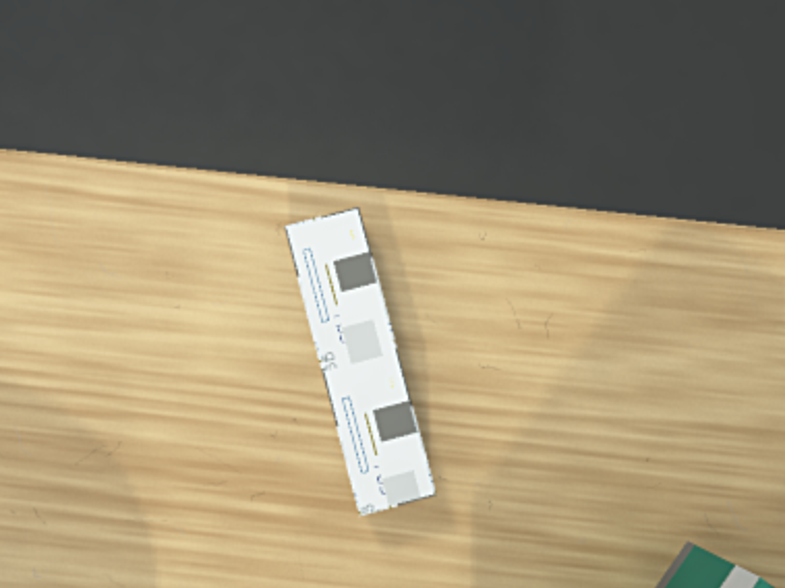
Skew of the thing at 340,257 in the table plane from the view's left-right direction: 75 degrees
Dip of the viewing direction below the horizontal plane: 84 degrees
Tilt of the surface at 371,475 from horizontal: 0 degrees
